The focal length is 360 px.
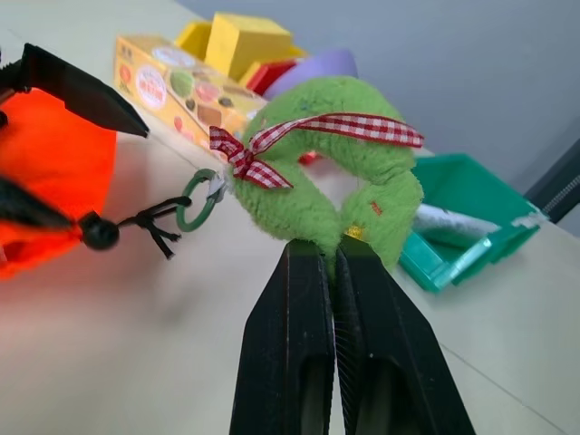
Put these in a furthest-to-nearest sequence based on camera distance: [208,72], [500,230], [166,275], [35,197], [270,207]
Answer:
1. [208,72]
2. [500,230]
3. [166,275]
4. [35,197]
5. [270,207]

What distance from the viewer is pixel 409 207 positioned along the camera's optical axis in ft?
0.338

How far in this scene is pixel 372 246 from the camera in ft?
0.331

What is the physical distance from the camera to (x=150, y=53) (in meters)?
0.386

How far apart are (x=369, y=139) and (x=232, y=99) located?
0.296 m

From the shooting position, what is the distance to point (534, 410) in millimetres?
282

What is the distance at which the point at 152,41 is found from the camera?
0.411 metres

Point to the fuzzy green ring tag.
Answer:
(340, 173)

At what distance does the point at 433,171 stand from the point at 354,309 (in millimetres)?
383

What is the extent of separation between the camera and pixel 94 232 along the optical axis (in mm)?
168

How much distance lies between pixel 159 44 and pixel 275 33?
0.493 ft

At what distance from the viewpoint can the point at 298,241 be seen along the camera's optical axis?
0.096 metres

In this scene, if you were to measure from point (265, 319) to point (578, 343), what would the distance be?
0.438 meters

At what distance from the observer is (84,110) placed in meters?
0.208

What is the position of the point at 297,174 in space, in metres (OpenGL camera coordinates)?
(0.004, 0.012, -0.102)

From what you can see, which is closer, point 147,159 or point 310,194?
point 310,194

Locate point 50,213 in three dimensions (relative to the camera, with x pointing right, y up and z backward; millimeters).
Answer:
(-105, 2, -158)
